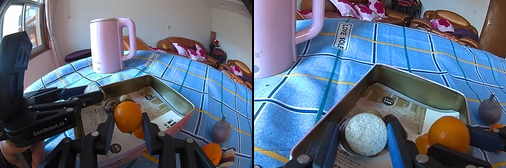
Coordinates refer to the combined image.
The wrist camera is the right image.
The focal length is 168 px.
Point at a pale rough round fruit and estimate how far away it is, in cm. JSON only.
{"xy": [366, 134], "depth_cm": 10.8}
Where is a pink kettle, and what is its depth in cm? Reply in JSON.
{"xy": [269, 15], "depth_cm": 21.9}
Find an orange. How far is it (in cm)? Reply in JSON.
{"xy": [449, 133], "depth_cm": 11.6}
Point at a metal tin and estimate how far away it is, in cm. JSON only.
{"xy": [411, 83], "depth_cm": 25.2}
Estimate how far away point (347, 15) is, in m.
2.084
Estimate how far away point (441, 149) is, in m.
0.109
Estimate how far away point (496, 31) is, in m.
2.957
